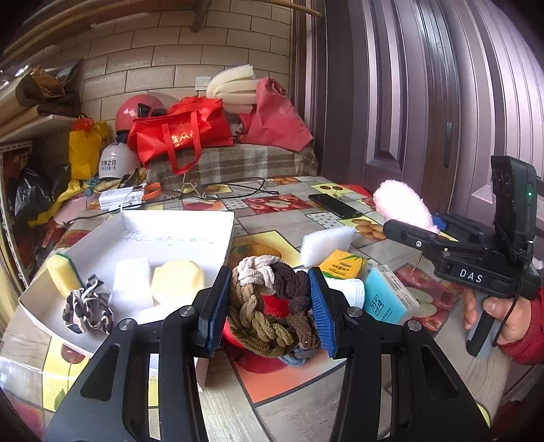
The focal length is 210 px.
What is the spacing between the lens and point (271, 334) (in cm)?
9.2

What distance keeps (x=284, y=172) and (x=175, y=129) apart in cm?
47.3

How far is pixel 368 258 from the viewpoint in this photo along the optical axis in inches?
12.63

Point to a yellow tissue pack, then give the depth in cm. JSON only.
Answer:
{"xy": [343, 264], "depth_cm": 25.9}

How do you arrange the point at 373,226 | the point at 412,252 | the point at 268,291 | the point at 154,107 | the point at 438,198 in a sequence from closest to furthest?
the point at 268,291, the point at 412,252, the point at 373,226, the point at 438,198, the point at 154,107

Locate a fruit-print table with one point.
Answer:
(299, 404)

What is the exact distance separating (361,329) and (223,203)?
0.500m

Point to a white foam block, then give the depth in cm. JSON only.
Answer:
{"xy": [132, 282], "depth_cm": 20.0}

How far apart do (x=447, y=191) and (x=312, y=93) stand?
76.5cm

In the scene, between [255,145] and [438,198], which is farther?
[255,145]

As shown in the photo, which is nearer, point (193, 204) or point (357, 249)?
point (357, 249)

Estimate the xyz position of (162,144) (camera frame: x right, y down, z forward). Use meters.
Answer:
(-0.382, -0.279, 0.643)

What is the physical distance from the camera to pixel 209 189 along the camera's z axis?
2.128 ft

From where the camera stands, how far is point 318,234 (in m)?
0.286

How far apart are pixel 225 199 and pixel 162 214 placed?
0.225 m

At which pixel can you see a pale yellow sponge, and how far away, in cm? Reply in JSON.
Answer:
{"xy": [176, 282], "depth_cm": 20.5}

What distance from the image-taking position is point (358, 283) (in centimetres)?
20.4

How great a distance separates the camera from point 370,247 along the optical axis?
35.9cm

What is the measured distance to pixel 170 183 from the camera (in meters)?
0.729

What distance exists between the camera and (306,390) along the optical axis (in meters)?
0.130

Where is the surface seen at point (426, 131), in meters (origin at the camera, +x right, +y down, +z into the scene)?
(0.593, -0.345, 0.566)

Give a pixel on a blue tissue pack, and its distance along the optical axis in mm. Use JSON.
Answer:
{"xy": [387, 296], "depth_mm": 180}

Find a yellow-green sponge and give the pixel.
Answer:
(63,273)
